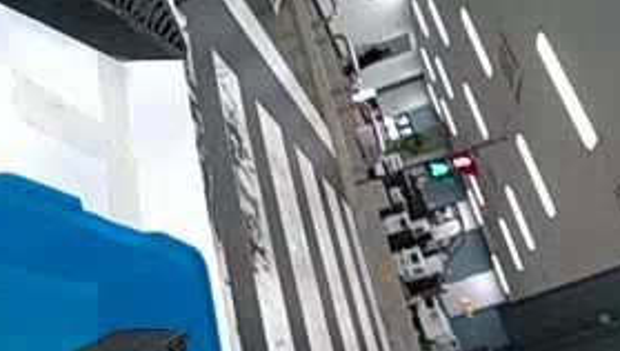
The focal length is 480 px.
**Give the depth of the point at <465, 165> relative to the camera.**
7.153 meters

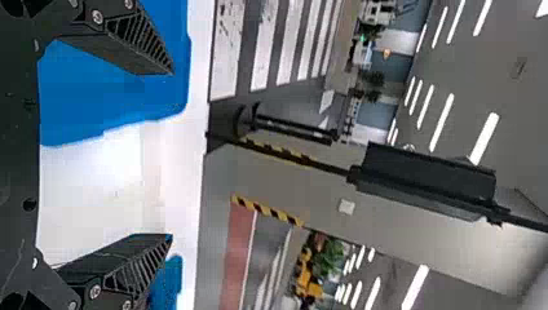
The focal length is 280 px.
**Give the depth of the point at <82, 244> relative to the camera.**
0.433 meters

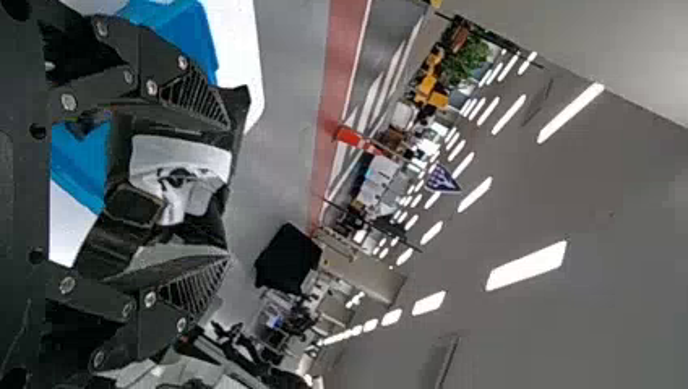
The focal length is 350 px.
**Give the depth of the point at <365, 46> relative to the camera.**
4.218 meters

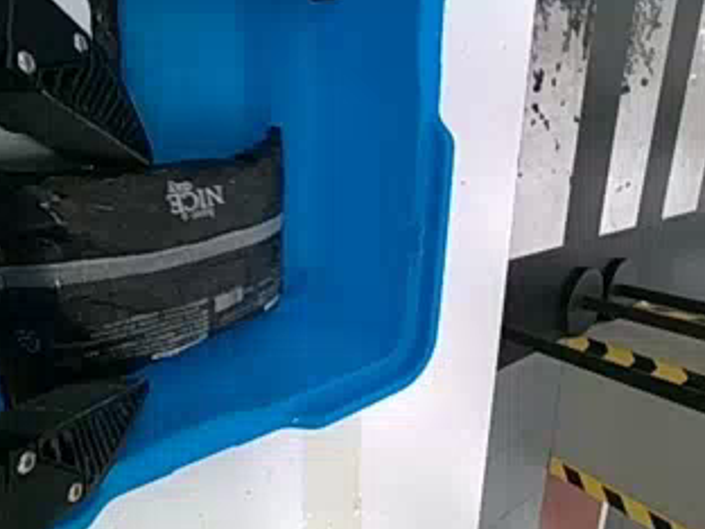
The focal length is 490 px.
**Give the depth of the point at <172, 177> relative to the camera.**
0.172 meters

